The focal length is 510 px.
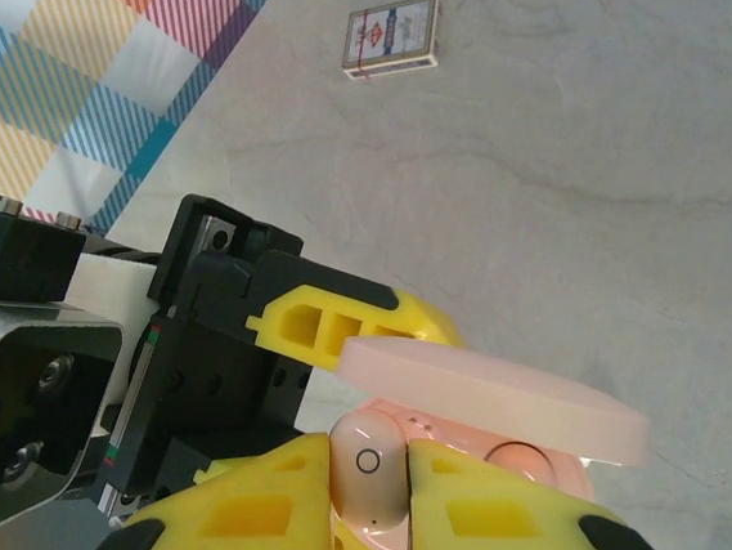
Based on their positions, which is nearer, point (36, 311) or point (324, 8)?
point (36, 311)

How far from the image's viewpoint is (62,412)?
10.3 cm

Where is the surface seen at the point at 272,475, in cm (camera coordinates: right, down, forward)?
(-1.4, 3.0, 7.4)

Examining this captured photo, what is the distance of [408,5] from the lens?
44.6 cm

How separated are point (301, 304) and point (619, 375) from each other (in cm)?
27.9

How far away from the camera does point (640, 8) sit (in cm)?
37.1

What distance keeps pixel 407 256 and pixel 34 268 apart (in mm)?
337

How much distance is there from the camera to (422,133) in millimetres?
436

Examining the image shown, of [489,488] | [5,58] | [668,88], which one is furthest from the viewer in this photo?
[5,58]

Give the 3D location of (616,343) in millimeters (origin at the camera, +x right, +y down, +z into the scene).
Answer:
(167, 45, 336)

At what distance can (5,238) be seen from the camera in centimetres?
9.1

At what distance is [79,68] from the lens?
535mm

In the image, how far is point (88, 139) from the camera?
589 millimetres

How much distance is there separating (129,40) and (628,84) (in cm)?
50.4

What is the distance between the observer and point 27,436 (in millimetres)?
94

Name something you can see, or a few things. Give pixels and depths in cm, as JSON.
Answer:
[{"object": "card pack", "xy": [393, 36], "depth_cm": 44.8}, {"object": "pink earbud", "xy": [368, 481], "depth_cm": 8.4}]

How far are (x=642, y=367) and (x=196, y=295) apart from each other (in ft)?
0.979

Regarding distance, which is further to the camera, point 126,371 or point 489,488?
point 126,371
